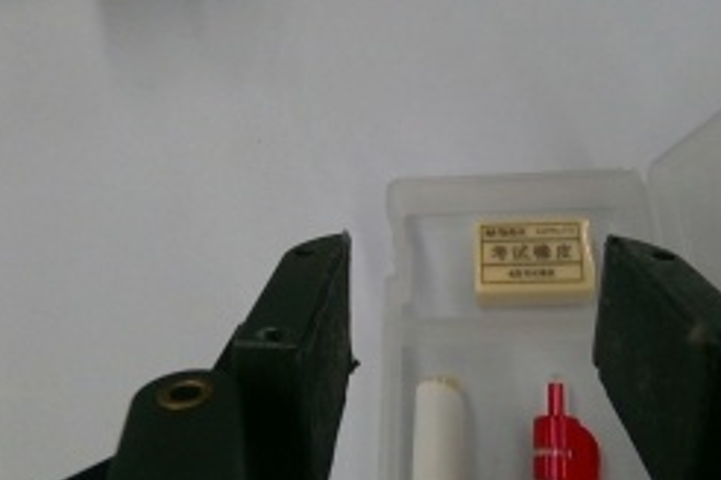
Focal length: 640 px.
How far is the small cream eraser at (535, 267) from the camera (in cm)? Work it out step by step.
True size ≈ 2.4 cm
Edges: (533, 217), (537, 302)
Size in pixels = sqrt((537 - 533)^2 + (302 - 217)^2) = 85 px
Depth = focal length * true size / size in pixels = 640 * 2.4 / 85 = 18.1 cm
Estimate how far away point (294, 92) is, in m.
0.22
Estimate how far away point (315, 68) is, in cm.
22.7
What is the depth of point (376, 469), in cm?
16.8
